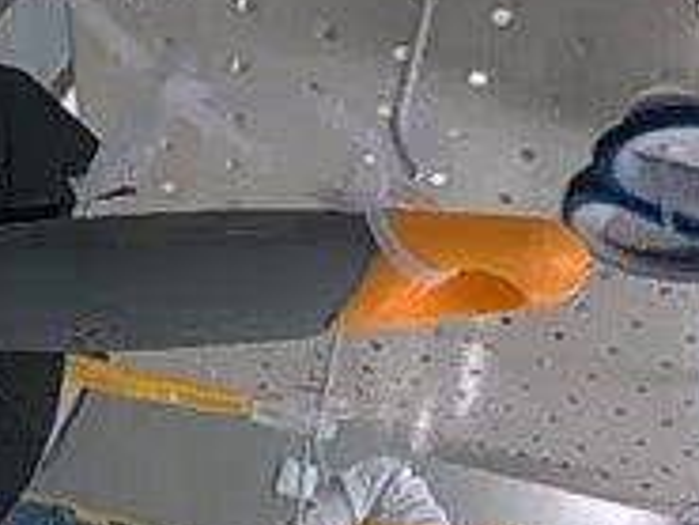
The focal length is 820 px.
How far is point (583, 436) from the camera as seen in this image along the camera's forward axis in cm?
49.4

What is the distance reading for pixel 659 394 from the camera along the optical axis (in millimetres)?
436

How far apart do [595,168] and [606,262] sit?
0.046 metres

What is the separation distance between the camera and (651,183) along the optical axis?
0.204 meters

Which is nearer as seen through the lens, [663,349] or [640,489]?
[663,349]

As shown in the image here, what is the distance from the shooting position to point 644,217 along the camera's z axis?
0.687 ft

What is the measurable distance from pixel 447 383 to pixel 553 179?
0.185 m

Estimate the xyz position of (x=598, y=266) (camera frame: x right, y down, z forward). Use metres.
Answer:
(0.114, 0.002, 0.363)

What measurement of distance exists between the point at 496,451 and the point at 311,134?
0.288 meters

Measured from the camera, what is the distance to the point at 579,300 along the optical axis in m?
0.385

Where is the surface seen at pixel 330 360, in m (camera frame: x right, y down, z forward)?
(-0.009, 0.056, 0.482)

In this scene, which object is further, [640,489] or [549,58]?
[640,489]

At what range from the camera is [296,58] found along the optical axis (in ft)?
1.016

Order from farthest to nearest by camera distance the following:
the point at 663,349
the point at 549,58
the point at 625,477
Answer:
the point at 625,477 → the point at 663,349 → the point at 549,58

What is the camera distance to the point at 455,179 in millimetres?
340

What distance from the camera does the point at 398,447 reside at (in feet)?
1.834

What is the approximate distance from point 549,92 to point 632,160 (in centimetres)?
9.6

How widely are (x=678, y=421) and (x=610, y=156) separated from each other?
0.305 m

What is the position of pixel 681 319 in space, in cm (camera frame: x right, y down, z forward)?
(16.0, 2.8, 37.8)

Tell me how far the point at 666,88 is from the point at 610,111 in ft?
0.075

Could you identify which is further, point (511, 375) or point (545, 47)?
point (511, 375)

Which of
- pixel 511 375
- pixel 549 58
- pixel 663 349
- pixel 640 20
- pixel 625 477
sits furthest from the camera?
pixel 625 477

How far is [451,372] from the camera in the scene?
1.527ft
